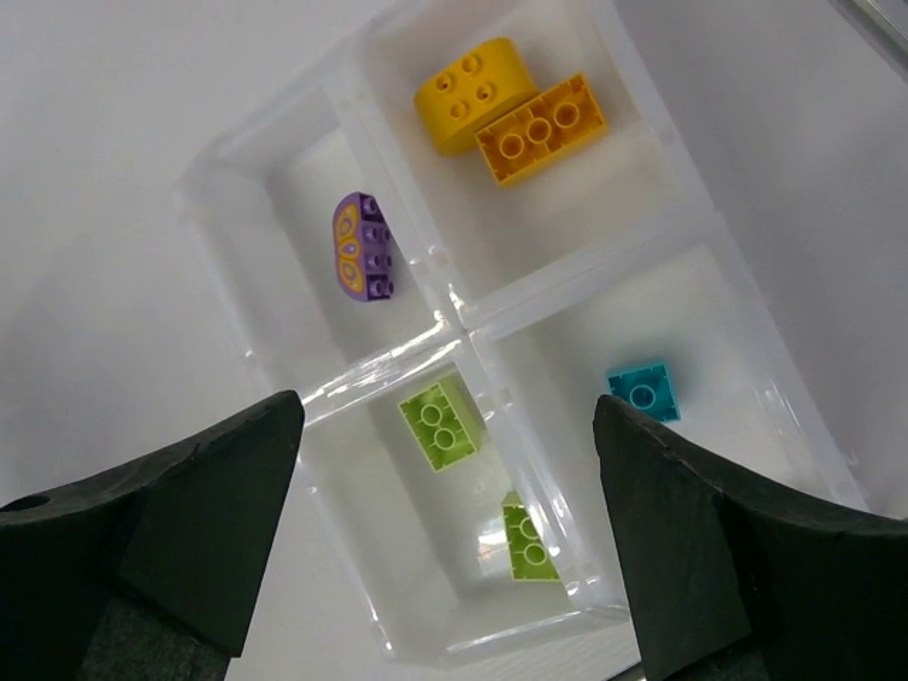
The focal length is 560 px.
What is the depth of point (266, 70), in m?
0.360
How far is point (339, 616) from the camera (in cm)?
39.0
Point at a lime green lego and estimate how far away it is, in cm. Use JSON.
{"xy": [443, 422], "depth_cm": 32.9}
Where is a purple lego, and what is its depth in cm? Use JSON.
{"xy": [361, 230], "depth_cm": 31.7}
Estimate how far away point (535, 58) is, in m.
0.309
